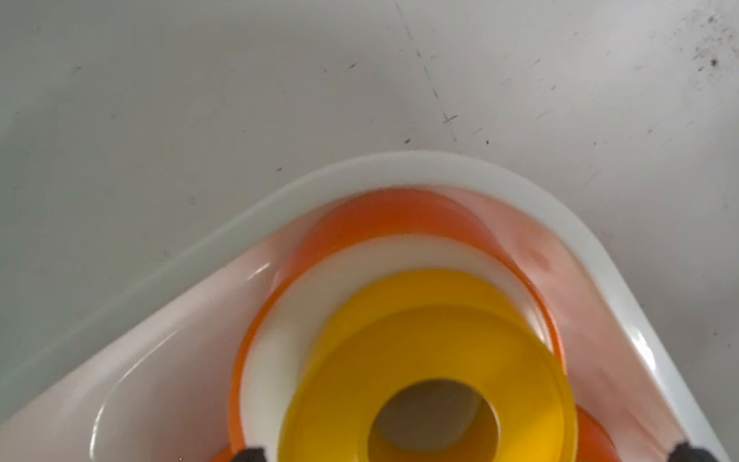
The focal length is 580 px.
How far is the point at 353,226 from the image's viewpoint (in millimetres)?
127

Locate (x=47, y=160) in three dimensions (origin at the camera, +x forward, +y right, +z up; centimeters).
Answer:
(17.7, -8.3, 1.9)

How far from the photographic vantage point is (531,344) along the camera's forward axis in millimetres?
112

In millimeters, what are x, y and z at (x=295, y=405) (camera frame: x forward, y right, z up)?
(118, -12, -29)

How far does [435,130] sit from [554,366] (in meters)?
0.081

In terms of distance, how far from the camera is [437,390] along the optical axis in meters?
0.126

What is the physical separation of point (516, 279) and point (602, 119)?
0.072 m

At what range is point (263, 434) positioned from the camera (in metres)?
0.135

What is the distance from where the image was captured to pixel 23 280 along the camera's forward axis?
18.4 centimetres

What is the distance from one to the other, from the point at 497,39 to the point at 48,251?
0.445 feet

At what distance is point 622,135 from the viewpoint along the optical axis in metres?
0.171

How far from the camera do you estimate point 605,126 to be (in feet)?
0.559

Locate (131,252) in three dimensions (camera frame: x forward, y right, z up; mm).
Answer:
(182, -63, -4)

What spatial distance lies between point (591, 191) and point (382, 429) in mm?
95

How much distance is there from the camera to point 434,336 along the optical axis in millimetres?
114

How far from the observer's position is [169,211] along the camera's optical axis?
17.9 centimetres

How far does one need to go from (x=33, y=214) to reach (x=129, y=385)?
0.051 m
